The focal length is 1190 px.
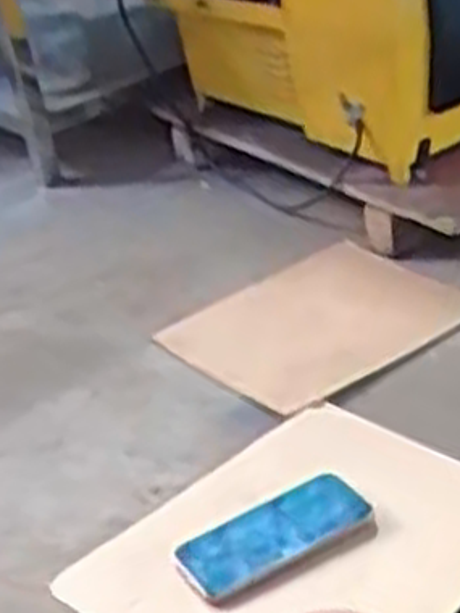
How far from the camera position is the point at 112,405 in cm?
134.9

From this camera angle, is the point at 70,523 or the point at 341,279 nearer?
the point at 70,523

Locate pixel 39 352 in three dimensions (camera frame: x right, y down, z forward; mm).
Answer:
(-230, 57, 1489)

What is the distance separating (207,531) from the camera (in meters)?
0.918

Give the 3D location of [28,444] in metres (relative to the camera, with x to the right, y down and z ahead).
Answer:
(-0.205, 0.142, 1.245)

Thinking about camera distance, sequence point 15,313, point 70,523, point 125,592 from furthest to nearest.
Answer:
1. point 15,313
2. point 70,523
3. point 125,592

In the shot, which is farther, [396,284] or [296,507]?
[396,284]

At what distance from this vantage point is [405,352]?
129.0 cm

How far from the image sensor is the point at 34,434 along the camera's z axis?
49.64 inches

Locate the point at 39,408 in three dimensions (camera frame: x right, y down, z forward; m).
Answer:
(-0.206, 0.113, 1.326)

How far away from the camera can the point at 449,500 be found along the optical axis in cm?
91.2

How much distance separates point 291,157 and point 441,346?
1.560 ft

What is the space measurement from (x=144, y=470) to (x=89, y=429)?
0.416 ft

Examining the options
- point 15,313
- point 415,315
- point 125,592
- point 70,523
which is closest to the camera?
point 125,592

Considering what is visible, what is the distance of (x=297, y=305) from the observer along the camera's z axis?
140.8 centimetres

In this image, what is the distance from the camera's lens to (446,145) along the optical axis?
58.92 inches

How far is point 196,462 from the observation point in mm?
1190

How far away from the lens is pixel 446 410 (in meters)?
1.277

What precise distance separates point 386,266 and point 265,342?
0.220 m

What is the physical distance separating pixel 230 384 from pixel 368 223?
0.341m

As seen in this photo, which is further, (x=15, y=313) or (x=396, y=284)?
(x=15, y=313)

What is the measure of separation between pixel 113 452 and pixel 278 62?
666 millimetres

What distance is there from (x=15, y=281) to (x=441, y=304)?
0.598 meters
